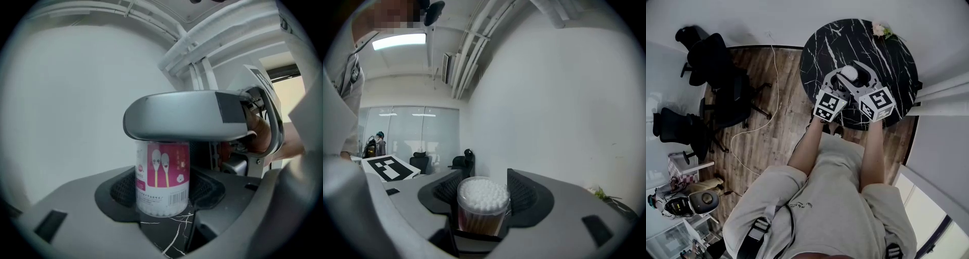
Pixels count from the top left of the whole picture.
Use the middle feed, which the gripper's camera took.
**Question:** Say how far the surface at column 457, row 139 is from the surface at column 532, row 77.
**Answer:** 2.3 m

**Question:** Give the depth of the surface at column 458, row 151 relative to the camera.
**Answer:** 2.3 m

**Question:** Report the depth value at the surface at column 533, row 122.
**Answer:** 0.6 m

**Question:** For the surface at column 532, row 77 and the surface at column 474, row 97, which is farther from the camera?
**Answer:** the surface at column 474, row 97

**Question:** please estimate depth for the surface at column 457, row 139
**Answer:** 2.4 m

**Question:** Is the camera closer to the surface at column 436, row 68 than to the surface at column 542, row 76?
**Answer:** no

